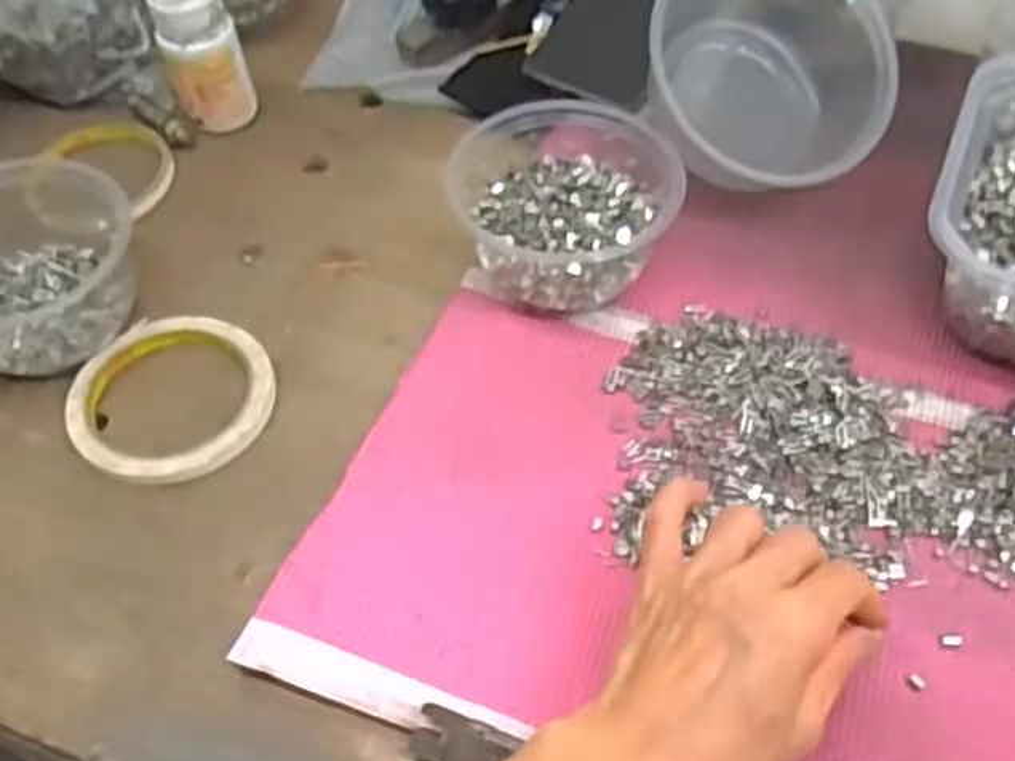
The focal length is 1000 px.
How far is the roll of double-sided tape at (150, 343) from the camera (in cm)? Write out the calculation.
Endpoints: (65, 400), (275, 399)
True size ≈ 10.4 cm
Apparent size = √((275 - 65)² + (400 - 399)²) = 210 px
Depth = focal length · true size / apparent size = 1000 · 10.4 / 210 = 49.5 cm
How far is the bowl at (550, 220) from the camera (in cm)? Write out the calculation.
Endpoints: (443, 187), (687, 187)
True size ≈ 12.9 cm
Apparent size = 687 - 443 = 244 px
Depth = focal length · true size / apparent size = 1000 · 12.9 / 244 = 52.9 cm
